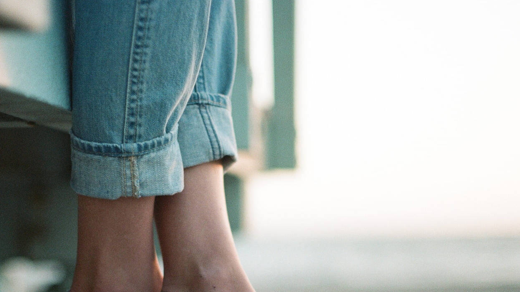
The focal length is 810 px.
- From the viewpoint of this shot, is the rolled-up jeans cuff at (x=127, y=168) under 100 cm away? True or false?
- True.
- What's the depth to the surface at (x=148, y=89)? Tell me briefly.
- Looks like 66.5 cm.
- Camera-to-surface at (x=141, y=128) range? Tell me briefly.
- 67.1 cm, roughly.
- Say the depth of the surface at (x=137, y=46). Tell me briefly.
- Around 65.9 cm.
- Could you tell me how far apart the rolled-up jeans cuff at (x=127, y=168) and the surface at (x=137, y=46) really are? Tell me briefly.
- Estimated: 10.1 cm.
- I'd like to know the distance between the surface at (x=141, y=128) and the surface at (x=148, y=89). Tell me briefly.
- About 3.2 cm apart.
